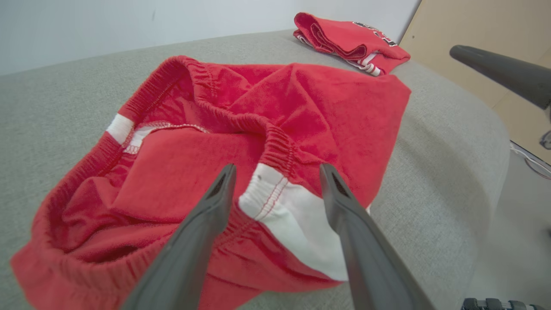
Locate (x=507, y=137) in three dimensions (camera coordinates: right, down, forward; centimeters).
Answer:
(37.8, -1.7, 31.7)

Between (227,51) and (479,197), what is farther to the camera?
(227,51)

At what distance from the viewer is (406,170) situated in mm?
219

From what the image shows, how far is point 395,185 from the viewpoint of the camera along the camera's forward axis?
0.202 m

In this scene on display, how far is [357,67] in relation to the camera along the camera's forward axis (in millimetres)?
338

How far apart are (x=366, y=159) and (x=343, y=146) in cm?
2.2

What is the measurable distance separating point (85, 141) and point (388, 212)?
261 millimetres

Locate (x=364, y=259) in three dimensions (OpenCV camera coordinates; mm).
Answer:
(28, 34, 64)

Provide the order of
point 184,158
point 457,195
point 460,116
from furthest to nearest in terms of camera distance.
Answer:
point 460,116 → point 457,195 → point 184,158

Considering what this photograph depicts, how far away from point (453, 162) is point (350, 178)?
0.196 m

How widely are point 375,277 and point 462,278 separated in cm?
16.9

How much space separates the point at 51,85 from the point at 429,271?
406 millimetres

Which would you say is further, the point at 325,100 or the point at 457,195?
the point at 457,195

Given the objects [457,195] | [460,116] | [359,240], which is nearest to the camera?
[359,240]

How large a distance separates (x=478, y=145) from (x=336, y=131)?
0.285 metres

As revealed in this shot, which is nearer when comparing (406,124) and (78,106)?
(78,106)

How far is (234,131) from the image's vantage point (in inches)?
6.40

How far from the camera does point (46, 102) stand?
0.652 feet

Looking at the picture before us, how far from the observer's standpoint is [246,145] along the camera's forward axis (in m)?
0.156

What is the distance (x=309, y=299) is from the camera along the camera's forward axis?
5.07 inches

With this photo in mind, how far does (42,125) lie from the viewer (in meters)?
0.174

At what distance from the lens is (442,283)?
0.150 metres

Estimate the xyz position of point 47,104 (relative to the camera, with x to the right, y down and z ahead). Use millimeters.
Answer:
(-218, -42, 195)
